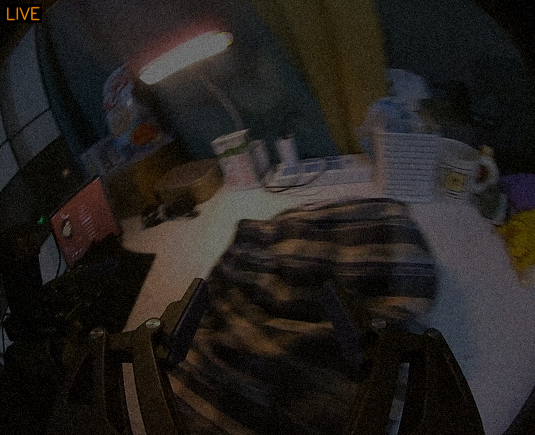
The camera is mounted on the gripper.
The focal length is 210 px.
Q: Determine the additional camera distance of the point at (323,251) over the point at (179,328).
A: by 0.095 m
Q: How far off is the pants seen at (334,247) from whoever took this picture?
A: Around 0.163 m.
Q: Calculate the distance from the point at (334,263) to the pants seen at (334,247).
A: Estimated: 0.014 m.
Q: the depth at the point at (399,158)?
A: Somewhere near 0.234 m.
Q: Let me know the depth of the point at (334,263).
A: It's about 0.156 m away.
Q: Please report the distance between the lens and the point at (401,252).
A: Close to 0.132 m.
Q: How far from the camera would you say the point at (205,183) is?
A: 0.420 m.
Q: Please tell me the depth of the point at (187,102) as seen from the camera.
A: I'd estimate 0.363 m.
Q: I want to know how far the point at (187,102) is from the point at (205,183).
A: That's roughly 0.189 m.
